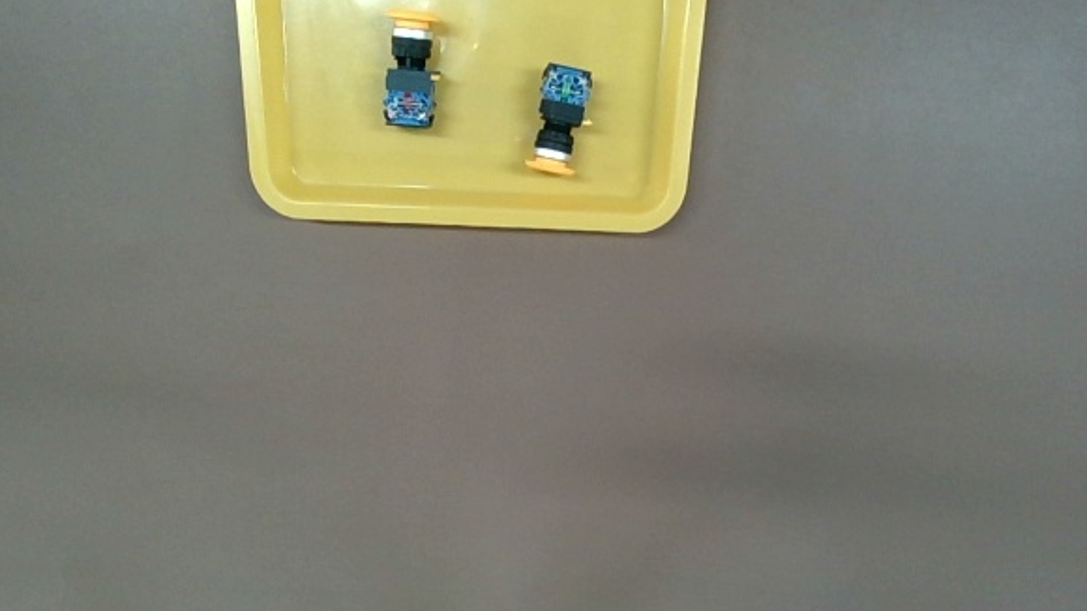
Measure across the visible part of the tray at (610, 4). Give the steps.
Real size ≈ 33.4 cm
Opposite edges: (244, 81), (696, 81)
Apparent size = 696 - 244 = 452 px
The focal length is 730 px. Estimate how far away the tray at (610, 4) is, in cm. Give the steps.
Depth = focal length · real size / apparent size = 730 · 33.4 / 452 = 53.9 cm
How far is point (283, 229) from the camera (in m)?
0.59
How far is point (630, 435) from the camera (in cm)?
64.6
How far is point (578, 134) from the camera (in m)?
0.57
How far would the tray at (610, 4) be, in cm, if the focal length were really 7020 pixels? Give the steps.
Depth = focal length · real size / apparent size = 7020 · 33.4 / 452 = 518.7 cm
